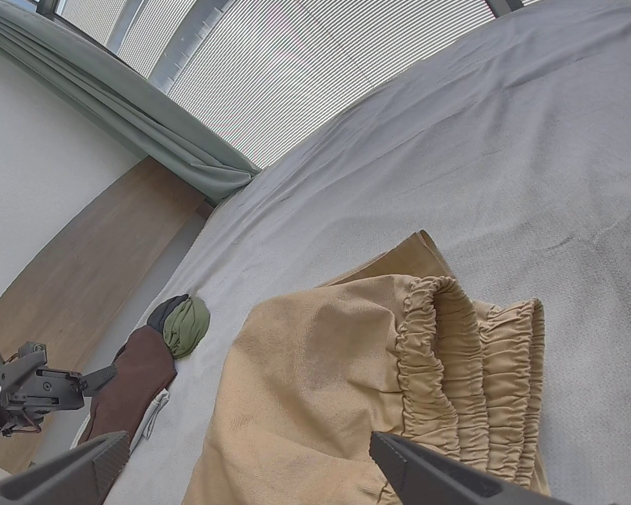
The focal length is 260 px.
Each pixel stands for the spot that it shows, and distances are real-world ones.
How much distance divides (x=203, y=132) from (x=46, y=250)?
0.850m

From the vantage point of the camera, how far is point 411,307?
0.469 feet

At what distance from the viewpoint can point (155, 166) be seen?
1187 millimetres

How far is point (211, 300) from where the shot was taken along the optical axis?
0.493m

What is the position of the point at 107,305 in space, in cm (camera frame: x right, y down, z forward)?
(-75.4, 17.1, 75.5)

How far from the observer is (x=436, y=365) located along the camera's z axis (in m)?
0.121

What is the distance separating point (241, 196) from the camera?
1094mm

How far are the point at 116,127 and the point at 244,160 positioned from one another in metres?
0.658

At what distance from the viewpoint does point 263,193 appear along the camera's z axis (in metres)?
0.838

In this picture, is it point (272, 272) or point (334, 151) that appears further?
point (334, 151)

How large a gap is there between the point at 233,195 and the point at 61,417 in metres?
1.171

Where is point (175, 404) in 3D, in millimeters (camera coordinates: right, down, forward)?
(-200, 222, 305)

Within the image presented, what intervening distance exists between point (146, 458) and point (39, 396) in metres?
0.181

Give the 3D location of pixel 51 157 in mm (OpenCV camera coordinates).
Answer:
(-1132, -507, 797)

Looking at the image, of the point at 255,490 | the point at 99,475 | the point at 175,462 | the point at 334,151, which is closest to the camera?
the point at 99,475

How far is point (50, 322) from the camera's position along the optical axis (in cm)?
56.8

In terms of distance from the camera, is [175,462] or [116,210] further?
[116,210]

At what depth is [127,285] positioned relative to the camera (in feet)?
2.785

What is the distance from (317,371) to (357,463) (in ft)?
0.220

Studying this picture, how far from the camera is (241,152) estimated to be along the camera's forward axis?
4.113 ft

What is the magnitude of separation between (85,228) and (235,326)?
0.934 m

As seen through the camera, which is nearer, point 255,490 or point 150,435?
point 255,490

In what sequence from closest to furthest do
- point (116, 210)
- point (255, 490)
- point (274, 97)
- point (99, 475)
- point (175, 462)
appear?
point (99, 475)
point (255, 490)
point (175, 462)
point (116, 210)
point (274, 97)
